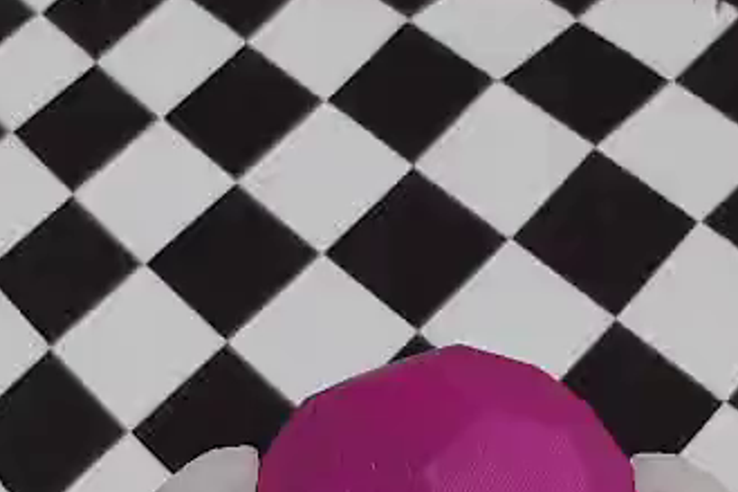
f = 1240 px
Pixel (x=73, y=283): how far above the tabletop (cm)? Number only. 0.0
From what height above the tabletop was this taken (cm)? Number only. 15.8
